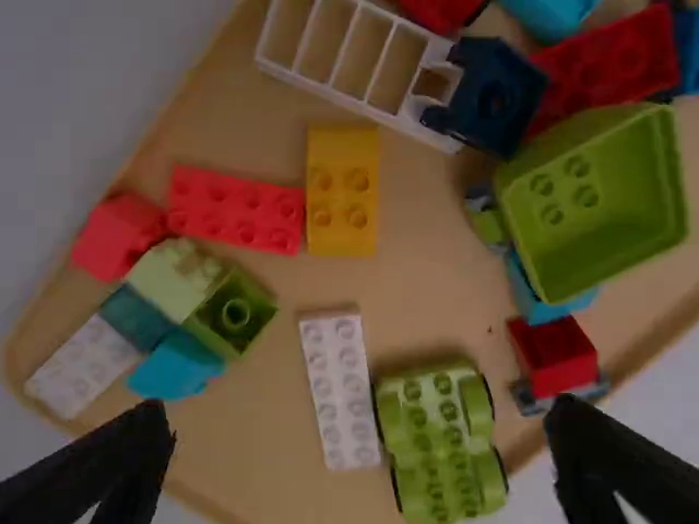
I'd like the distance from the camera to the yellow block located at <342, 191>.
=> 19.0 cm.
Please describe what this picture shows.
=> Colourful toy building bricks and a few other toy pieces are spread over a tan surface, with dark gripper fingers at the bottom corners.
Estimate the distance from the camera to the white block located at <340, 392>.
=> 23.6 cm.
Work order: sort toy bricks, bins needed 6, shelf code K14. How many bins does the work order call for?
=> The work order calls for 6 bins.
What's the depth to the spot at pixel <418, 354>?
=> 23.5 cm.
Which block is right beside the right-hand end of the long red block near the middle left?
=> The yellow block
